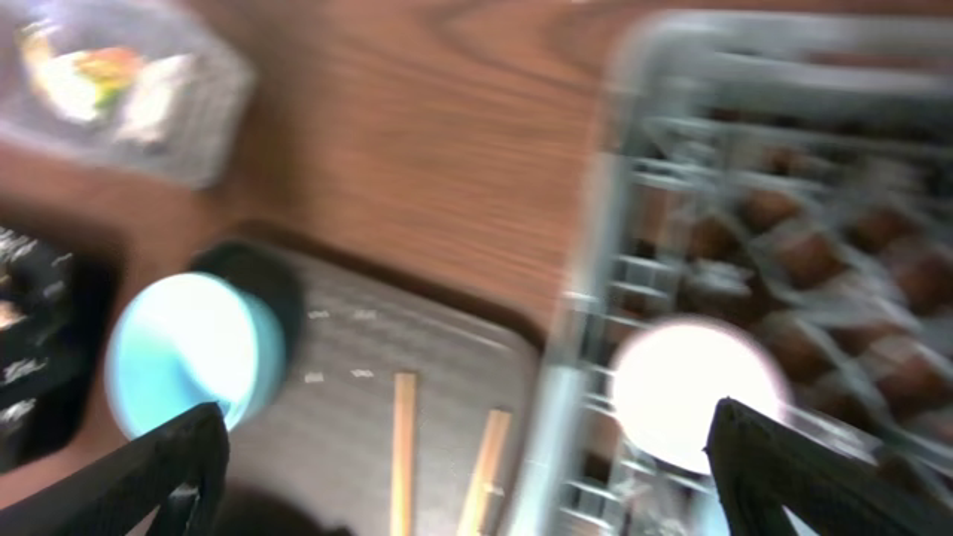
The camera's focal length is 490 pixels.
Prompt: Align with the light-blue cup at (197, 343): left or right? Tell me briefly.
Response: From what I can see, left.

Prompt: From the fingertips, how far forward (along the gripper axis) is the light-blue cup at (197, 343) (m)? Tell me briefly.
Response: Around 0.240 metres forward.

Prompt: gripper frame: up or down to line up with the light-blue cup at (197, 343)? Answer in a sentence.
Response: The gripper should go down.

